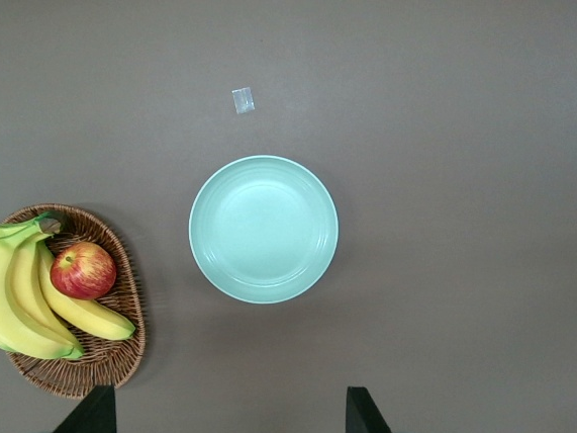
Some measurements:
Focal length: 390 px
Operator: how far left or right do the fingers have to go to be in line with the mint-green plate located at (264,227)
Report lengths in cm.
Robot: 2.0 cm right
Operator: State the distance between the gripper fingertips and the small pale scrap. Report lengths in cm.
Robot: approximately 42.7 cm
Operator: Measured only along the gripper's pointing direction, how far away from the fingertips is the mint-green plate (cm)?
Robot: approximately 37.6 cm
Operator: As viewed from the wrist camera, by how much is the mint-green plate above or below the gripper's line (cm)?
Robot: 5.7 cm up
